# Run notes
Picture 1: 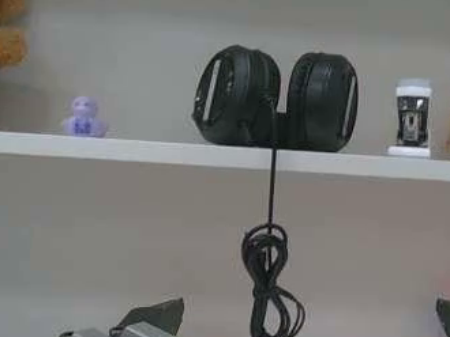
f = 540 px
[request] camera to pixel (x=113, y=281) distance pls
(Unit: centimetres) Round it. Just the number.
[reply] 72
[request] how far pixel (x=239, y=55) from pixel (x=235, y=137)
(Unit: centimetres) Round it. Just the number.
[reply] 8
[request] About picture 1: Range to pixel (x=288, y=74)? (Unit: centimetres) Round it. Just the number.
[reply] 70
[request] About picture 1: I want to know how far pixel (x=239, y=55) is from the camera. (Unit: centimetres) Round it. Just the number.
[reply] 50
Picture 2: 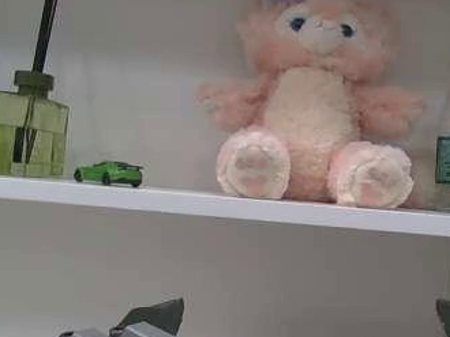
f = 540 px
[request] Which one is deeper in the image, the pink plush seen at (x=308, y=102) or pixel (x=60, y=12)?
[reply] pixel (x=60, y=12)
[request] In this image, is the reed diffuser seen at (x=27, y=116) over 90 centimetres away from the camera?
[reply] no
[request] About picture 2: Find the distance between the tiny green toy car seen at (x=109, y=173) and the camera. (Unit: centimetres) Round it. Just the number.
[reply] 53
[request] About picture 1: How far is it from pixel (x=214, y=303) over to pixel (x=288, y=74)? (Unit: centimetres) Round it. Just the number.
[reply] 32
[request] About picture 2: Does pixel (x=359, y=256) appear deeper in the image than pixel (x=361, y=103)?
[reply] yes
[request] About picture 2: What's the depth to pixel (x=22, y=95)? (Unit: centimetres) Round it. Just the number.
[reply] 59
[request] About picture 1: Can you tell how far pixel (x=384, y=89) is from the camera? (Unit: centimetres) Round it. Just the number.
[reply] 70
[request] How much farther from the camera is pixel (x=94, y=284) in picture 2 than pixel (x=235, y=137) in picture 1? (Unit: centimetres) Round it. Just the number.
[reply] 23
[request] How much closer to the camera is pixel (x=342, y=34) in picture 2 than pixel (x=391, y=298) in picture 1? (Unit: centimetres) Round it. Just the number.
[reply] 11
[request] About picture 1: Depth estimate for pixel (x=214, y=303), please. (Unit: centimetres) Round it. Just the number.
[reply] 71
